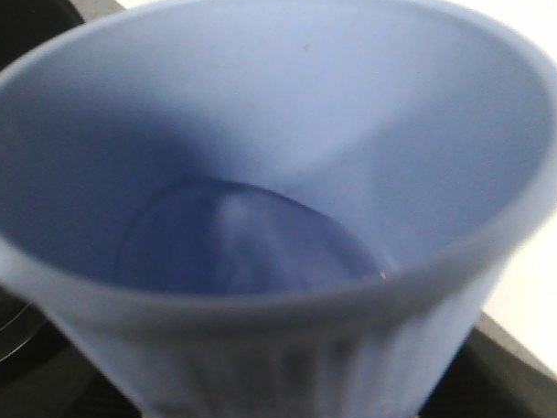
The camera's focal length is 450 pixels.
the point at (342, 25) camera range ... 4.3 inches
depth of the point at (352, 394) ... 2.8 inches
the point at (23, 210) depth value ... 3.5 inches
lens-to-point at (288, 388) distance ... 2.7 inches
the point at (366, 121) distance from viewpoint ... 4.7 inches
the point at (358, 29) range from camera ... 4.3 inches
